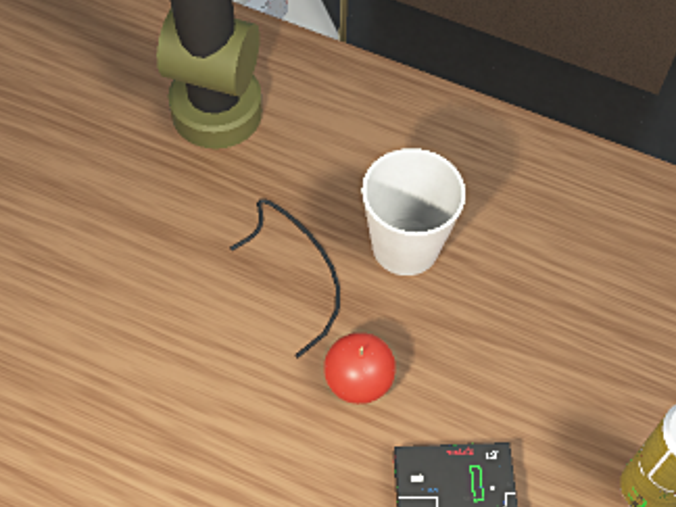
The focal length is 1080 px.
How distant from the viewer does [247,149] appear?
1063 millimetres

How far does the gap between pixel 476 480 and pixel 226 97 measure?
1.397ft

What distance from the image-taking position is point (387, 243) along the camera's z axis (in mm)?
941

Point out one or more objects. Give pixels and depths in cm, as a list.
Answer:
- cup (412, 205): 100.6 cm
- box (455, 491): 87.0 cm

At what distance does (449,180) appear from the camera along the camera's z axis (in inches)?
37.52

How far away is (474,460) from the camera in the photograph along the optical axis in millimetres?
884

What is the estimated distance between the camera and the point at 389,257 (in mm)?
968

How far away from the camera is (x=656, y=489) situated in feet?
2.724

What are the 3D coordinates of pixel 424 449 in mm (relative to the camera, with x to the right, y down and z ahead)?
(72, 163, 888)

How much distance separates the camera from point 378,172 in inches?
37.51

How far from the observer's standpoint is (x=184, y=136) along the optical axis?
1059 millimetres

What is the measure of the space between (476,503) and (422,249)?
8.77 inches

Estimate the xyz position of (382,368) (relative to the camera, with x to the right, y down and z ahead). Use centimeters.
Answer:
(3.7, 9.5, 89.3)

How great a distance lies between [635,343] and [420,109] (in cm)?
31.9
